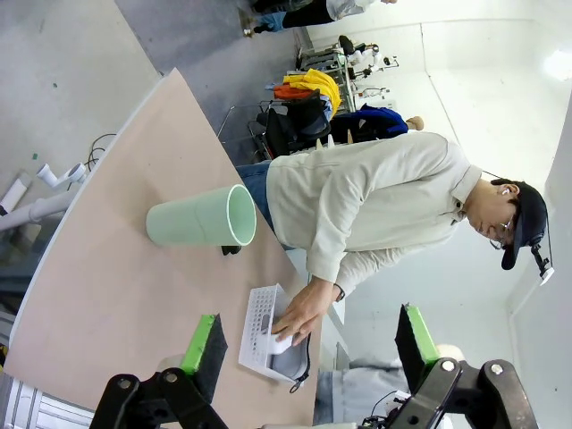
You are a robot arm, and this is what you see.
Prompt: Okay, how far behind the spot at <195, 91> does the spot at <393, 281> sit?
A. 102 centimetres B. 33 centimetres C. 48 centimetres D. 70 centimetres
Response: A

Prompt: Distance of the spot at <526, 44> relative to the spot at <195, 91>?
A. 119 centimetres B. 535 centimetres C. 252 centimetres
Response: B

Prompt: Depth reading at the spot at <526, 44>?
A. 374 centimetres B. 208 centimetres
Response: A

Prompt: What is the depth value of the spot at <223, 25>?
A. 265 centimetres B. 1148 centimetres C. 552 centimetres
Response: A

